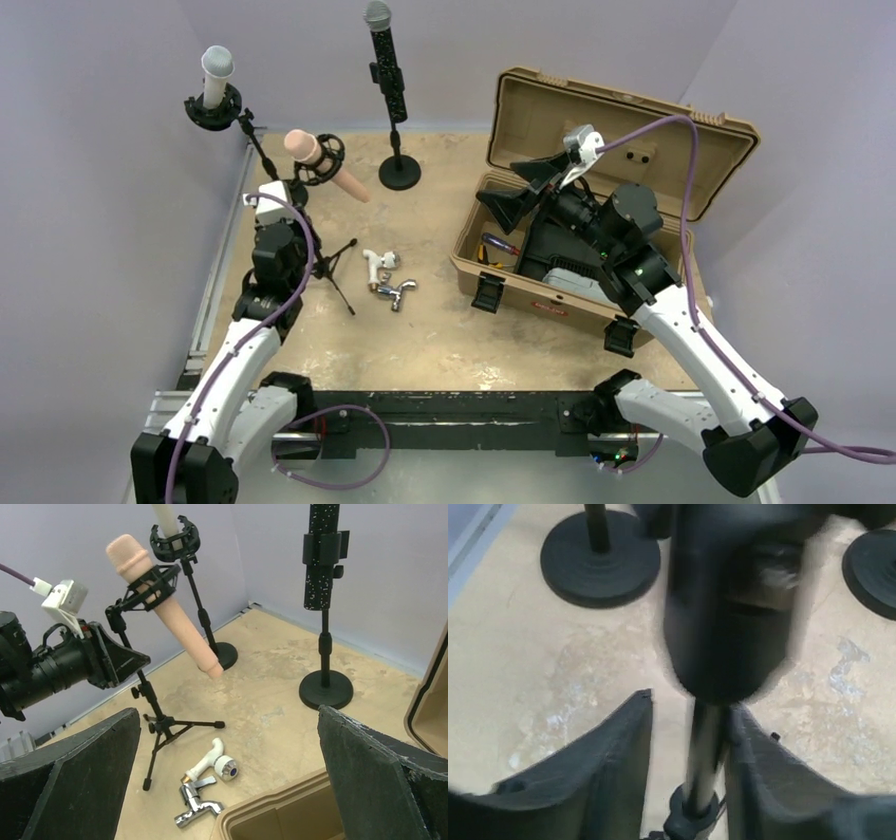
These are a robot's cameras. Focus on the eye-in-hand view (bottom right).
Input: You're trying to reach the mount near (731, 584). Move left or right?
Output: Right.
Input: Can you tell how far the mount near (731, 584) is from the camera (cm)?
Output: 8.9 cm.
